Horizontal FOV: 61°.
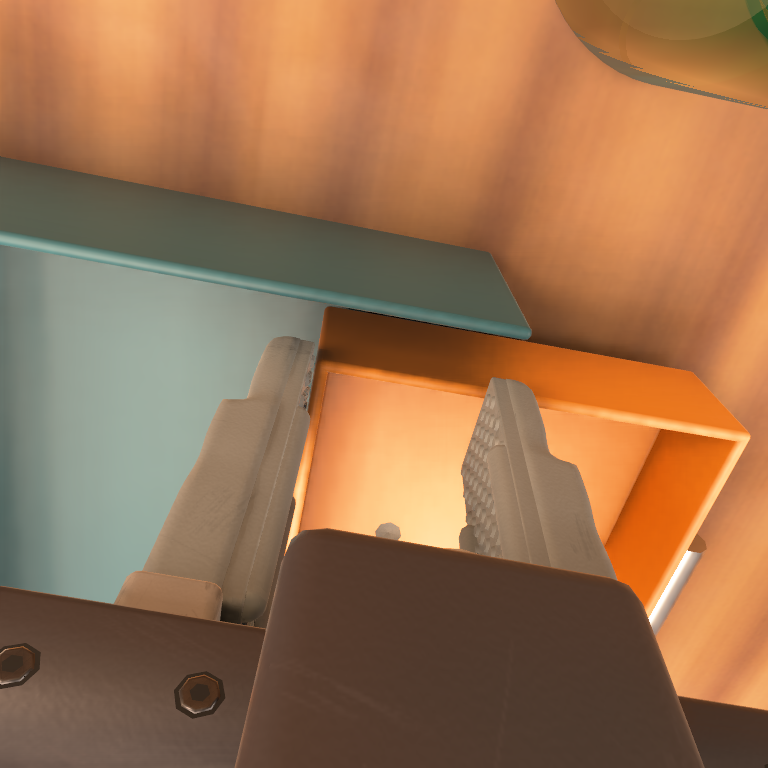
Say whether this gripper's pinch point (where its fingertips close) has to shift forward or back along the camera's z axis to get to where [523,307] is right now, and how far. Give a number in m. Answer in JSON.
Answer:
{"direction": "forward", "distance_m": 0.037}

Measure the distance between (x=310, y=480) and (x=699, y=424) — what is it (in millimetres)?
112

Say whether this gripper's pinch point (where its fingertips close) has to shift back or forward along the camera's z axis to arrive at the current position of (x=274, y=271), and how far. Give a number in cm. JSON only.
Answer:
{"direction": "back", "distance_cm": 2.0}

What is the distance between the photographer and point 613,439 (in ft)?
0.66

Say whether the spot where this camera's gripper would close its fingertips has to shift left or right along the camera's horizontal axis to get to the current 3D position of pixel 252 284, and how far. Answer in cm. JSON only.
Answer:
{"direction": "left", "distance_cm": 2.9}

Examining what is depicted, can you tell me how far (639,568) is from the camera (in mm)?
199

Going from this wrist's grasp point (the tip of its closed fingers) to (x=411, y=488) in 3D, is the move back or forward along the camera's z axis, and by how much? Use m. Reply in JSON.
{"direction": "forward", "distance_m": 0.049}

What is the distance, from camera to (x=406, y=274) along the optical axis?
0.504 feet

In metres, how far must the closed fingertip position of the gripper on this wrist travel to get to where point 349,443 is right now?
0.04

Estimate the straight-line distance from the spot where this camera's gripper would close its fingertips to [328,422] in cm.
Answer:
4.1

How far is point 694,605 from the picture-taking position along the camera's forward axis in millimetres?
258

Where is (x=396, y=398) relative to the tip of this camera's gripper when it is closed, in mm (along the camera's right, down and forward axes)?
(2, -1, 33)

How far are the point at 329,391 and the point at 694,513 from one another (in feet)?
0.35

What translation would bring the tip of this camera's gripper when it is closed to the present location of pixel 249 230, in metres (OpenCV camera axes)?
(-0.035, -0.043, 0.000)

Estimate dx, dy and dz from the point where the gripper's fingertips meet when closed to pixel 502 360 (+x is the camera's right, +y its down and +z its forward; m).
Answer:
(0.029, -0.012, 0.013)

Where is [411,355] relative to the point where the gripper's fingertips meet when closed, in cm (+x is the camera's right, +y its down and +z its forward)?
(0.5, -1.3, 0.5)

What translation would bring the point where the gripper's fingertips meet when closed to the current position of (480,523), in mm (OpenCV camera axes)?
(18, 24, -21)

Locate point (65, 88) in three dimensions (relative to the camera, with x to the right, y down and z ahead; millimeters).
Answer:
(-80, -74, 164)

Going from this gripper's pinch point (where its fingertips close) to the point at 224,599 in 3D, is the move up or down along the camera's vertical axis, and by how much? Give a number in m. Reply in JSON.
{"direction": "down", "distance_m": 0.023}

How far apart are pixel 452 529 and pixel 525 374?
0.07 metres
